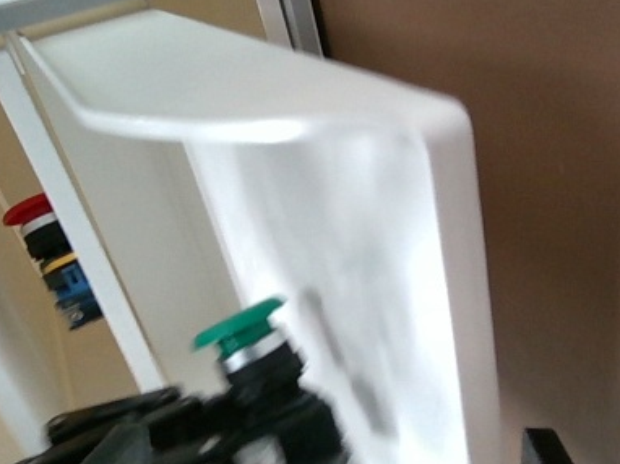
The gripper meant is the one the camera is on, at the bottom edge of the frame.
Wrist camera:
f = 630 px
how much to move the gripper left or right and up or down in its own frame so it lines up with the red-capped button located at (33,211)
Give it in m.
Left: 0.182 metres, up: 0.053 metres
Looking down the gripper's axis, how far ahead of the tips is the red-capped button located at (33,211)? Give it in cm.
19.2 centimetres
